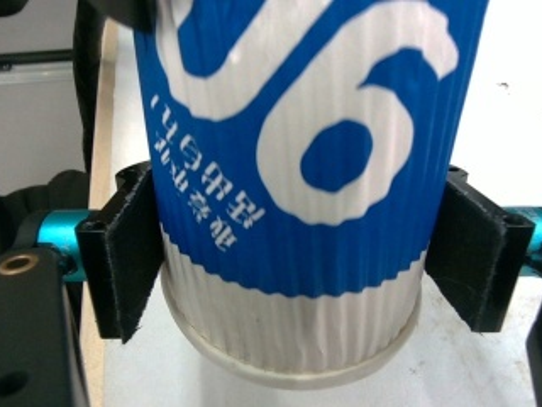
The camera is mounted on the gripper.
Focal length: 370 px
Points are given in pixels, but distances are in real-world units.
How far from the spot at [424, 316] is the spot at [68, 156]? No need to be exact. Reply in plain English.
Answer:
About 1070 millimetres, straight-line.
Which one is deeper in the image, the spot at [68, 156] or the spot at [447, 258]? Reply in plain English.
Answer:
The spot at [68, 156] is more distant.
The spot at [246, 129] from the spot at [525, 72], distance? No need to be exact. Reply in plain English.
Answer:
I get 289 millimetres.
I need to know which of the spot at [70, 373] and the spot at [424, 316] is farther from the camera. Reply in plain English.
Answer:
The spot at [424, 316], I'd say.
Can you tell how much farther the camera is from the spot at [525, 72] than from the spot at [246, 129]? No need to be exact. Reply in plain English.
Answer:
The spot at [525, 72] sits 207 millimetres further back.
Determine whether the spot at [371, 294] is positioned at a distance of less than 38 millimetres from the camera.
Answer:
no
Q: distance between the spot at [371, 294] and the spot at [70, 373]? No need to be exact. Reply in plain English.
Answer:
Estimated: 58 millimetres.
